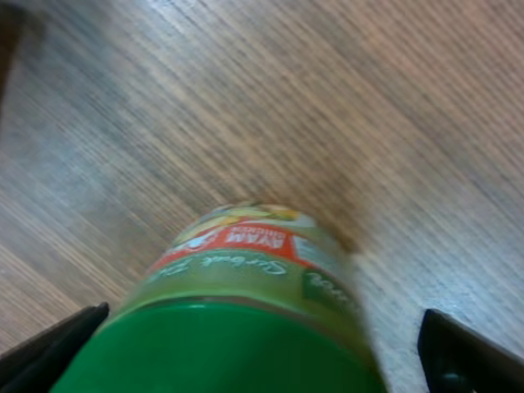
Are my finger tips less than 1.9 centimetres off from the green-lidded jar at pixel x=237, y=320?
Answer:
no
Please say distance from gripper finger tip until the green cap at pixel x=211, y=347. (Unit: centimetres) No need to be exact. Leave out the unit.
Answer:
4
